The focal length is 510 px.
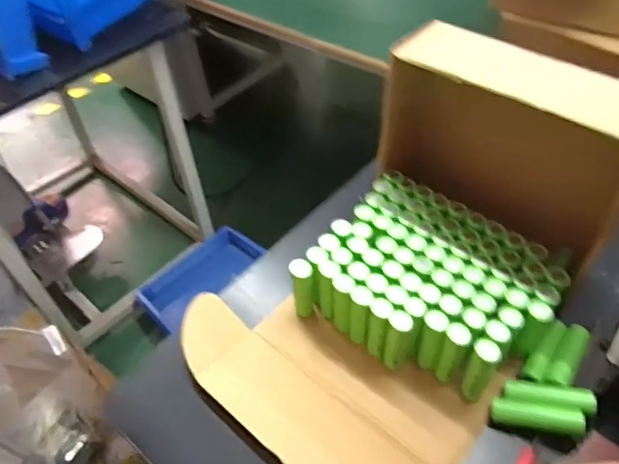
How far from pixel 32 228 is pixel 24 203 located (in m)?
0.166

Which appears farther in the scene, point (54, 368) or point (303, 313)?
point (54, 368)

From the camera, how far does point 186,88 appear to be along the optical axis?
183.1 cm

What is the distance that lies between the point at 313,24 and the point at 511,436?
223.5 centimetres

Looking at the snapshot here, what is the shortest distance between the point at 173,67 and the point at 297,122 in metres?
0.565

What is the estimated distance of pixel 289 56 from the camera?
206.1cm

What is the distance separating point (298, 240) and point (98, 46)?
1.980ft

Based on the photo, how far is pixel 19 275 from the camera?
1.064 metres

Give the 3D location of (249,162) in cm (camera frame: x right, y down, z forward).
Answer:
(-24.0, -28.5, 205.4)

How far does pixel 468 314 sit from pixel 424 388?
0.267ft

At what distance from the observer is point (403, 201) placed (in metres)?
0.505

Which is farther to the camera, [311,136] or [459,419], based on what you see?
[311,136]

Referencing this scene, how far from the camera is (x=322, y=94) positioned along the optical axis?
2171mm

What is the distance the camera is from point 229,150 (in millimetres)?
2009

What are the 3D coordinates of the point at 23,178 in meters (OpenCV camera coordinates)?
(-1.149, -0.219, 2.050)

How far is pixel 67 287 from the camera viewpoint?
1.382 metres

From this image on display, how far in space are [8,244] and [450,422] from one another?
3.205ft

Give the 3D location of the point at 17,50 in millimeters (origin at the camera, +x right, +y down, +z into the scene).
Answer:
(-470, -293, 815)

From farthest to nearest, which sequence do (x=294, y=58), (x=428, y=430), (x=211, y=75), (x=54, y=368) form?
(x=294, y=58) → (x=211, y=75) → (x=54, y=368) → (x=428, y=430)

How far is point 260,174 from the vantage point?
6.811 feet

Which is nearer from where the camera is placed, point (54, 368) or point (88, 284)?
point (54, 368)

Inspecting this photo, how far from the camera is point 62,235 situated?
149.3cm

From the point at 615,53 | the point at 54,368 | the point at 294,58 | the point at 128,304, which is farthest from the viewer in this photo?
the point at 294,58
